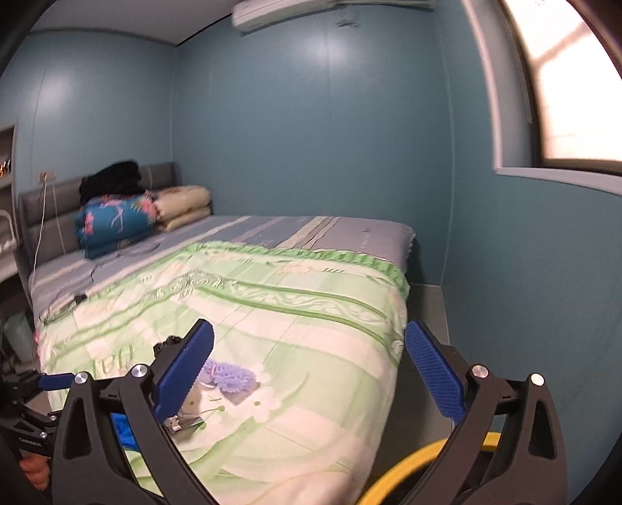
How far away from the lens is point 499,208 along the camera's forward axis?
23.51 inches

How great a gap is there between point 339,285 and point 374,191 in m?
1.137

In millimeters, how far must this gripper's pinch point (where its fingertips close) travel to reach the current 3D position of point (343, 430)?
254

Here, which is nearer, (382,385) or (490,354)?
(382,385)

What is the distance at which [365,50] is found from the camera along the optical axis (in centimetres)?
122.5

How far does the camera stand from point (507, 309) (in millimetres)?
476

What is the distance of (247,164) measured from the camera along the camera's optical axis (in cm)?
189.8

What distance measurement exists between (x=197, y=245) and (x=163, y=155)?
1.837 m

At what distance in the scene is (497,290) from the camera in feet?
1.866

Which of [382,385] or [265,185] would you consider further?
[265,185]

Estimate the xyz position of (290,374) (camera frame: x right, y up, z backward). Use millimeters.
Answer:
(-33, -200, -355)

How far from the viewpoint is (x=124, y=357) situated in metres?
0.371

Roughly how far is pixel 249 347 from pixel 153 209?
157.3 centimetres

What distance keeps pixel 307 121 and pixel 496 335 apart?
1717mm

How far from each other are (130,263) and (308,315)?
1109mm

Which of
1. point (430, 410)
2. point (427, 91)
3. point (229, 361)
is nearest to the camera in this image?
point (229, 361)

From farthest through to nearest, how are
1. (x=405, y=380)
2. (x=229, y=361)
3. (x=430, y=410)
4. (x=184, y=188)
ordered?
(x=184, y=188) > (x=405, y=380) > (x=430, y=410) > (x=229, y=361)

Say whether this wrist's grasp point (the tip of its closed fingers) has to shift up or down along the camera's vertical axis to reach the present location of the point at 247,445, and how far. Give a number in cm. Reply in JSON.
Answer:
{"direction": "down", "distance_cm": 21.4}

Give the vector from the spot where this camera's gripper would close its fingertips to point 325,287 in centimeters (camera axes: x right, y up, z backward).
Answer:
(3.7, -5.6, -49.9)

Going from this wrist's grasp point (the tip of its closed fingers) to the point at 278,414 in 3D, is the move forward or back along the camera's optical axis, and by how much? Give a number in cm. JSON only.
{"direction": "forward", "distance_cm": 14.8}

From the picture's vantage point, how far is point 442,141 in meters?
1.274

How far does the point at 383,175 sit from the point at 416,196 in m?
0.269

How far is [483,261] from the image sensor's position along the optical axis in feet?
2.437

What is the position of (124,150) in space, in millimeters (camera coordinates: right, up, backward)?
(-1838, 1008, -1661)

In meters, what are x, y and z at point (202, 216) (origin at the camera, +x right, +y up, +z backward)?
(-0.998, 0.332, -2.040)

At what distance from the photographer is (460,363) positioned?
0.074 m

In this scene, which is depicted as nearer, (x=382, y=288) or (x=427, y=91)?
(x=382, y=288)
